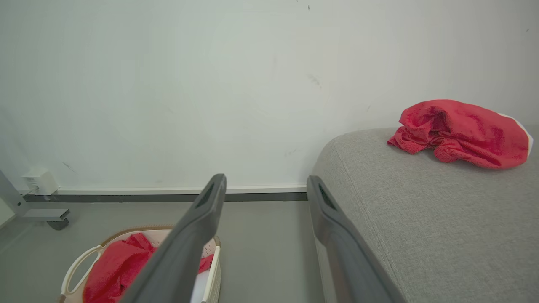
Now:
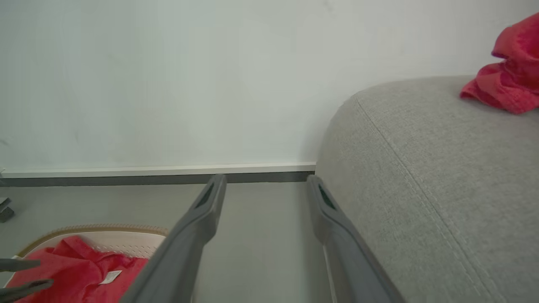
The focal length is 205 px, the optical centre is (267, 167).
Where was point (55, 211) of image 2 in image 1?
[105, 221]
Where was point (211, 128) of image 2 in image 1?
[233, 158]
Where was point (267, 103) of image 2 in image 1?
[275, 141]
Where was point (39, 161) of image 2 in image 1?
[92, 182]
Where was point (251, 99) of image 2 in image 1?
[264, 138]
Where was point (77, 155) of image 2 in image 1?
[125, 177]
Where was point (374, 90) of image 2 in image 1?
[343, 137]
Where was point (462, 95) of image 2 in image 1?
[388, 143]
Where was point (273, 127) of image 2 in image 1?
[279, 158]
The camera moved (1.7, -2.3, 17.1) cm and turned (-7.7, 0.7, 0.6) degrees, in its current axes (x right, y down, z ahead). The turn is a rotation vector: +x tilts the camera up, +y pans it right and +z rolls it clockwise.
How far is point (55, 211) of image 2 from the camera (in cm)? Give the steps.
Match in image 1: (105, 221)
Lens distortion: too large to triangulate
Depth by eye ≈ 54.1 cm
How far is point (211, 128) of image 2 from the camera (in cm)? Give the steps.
Match in image 1: (233, 158)
Lens distortion: small
Without the rotation = (233, 158) rotated by (7.7, -0.7, -0.6) degrees = (230, 130)
Parallax in x = 230 - 211 = 19 px
Pixels from centre = 230 - 267 = -37 px
Depth = (focal length * move right - pixels from centre * move ahead) / parallax = (205 * 1.7 - (-37) * 17.1) / 19 = (348.5 - (-632.7)) / 19 = 981.2 / 19 = 51.6 cm
